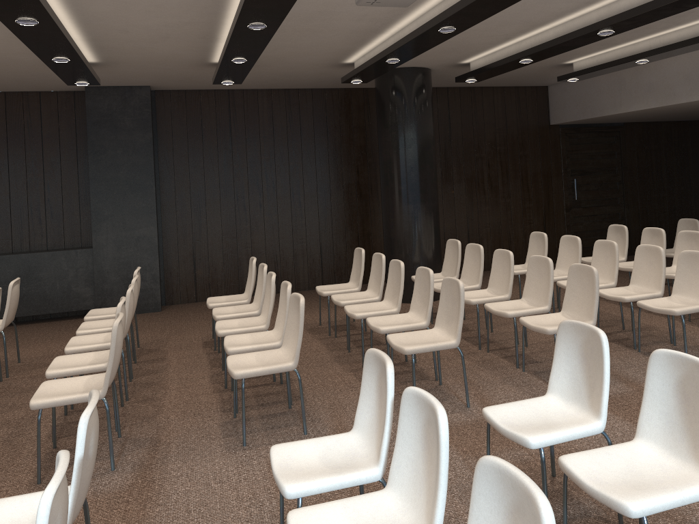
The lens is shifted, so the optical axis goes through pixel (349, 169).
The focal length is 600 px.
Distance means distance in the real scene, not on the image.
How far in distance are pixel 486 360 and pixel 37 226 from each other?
6.31 meters

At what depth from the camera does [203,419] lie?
14.4 feet

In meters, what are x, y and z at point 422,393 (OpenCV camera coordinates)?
(0.27, 0.85, 2.26)

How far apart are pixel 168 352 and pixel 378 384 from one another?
4.07 meters

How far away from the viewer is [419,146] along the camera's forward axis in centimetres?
800

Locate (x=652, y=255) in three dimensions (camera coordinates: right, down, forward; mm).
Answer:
(2974, 844, 5877)

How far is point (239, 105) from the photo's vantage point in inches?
358

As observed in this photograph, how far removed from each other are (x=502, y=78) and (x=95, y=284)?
22.0 ft

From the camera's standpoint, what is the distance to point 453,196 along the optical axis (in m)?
10.1

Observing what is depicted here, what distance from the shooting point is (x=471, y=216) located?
10.1 meters

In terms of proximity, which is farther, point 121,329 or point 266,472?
point 121,329

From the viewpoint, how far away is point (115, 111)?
8222 millimetres

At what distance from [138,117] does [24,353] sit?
3.32 metres

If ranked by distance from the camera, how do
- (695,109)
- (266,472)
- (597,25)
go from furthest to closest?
(695,109)
(597,25)
(266,472)

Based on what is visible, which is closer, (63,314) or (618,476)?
(618,476)

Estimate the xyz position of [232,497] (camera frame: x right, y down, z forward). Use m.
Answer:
(-0.64, 1.80, 3.29)

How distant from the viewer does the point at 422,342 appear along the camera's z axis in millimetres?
4507

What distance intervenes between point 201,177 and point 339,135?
7.36ft

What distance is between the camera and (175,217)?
346 inches

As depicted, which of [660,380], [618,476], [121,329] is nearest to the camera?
[618,476]

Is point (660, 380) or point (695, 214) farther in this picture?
point (695, 214)

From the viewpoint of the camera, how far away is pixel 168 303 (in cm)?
873

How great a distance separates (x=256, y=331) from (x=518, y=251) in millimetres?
6415
